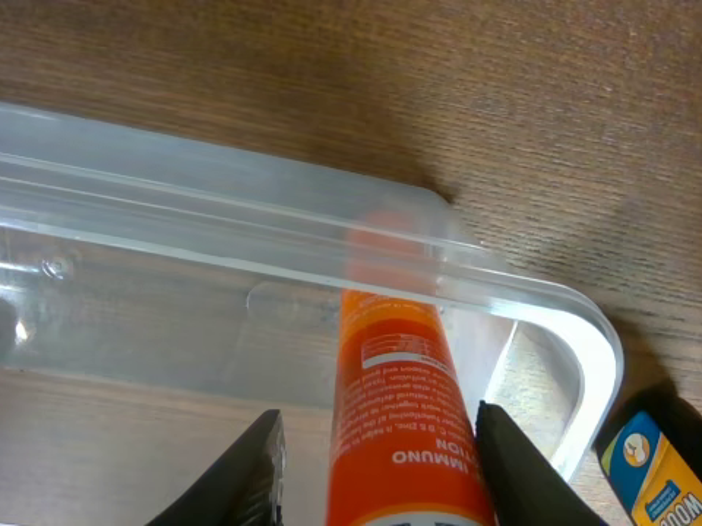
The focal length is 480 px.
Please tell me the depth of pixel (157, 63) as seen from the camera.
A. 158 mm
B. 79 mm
A
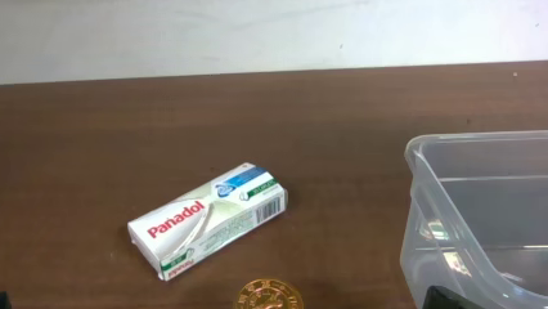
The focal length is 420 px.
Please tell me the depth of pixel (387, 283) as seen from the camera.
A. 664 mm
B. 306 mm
B
